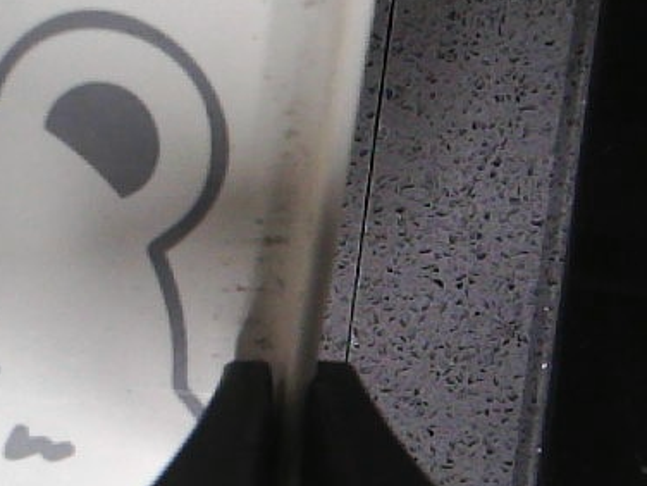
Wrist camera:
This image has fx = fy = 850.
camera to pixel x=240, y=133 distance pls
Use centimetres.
12.3
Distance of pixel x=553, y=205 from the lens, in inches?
10.3
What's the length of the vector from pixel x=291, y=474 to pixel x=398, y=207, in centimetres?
15.9
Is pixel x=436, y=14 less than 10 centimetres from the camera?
No.
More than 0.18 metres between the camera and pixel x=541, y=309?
Yes.
